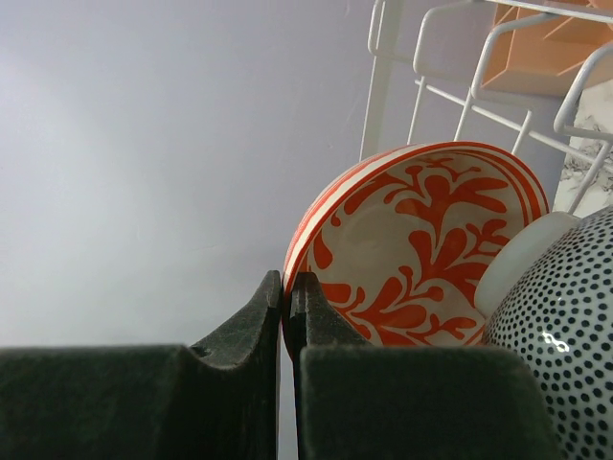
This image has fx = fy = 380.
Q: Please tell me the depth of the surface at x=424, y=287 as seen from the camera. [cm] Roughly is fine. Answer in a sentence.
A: From the lens, the surface at x=424, y=287 is about 18 centimetres away.
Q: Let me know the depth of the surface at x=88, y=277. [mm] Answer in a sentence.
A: The camera is separated from the surface at x=88, y=277 by 552 millimetres.
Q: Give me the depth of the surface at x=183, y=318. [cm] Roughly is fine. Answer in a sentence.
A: The surface at x=183, y=318 lies at roughly 54 centimetres from the camera.
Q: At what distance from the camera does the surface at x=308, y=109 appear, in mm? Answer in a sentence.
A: The surface at x=308, y=109 lies at roughly 462 millimetres from the camera.
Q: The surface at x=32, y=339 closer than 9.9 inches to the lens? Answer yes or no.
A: no
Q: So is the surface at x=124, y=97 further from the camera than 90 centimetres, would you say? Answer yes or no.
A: no
